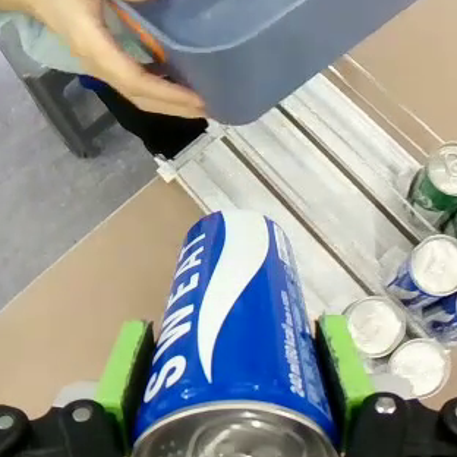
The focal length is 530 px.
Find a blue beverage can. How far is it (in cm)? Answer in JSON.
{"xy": [236, 431], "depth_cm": 10.1}
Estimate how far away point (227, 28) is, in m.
0.433
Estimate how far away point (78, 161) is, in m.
1.666
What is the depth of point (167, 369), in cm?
11.7
